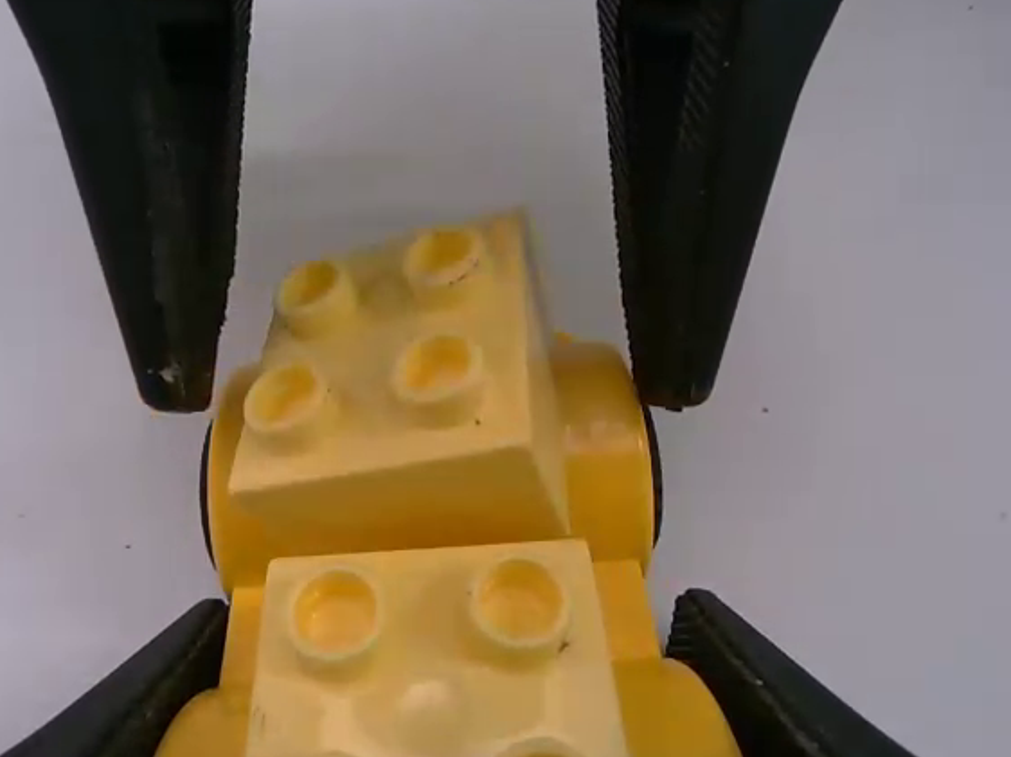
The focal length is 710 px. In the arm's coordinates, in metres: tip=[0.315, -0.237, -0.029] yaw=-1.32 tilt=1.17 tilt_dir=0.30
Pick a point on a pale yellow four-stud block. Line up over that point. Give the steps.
Pale yellow four-stud block: pixel (427, 666)
Spot straight below the gripper: (454, 637)
Error right in the picture ≈ 0.001 m
Error up in the picture ≈ -0.015 m
Picture right, in the arm's axes = (cos(yaw), sin(yaw)) = (cos(-1.32), sin(-1.32)) = (0.248, -0.969)
Picture up, in the arm's axes = (-sin(yaw), cos(yaw)) = (0.969, 0.248)
Move = error right × picture right + error up × picture up = 0.001 × (0.248, -0.969) + (-0.015) × (0.969, 0.248) = (-0.014, -0.005) m
Goal = tip + move = (0.315, -0.237) + (-0.014, -0.005) = (0.301, -0.242) m
Distance to move = √((-0.014)² + (-0.005)²) = 0.015 m
Lined up before the move (within 0.02 m)? 0.015 < 0.02, so yes
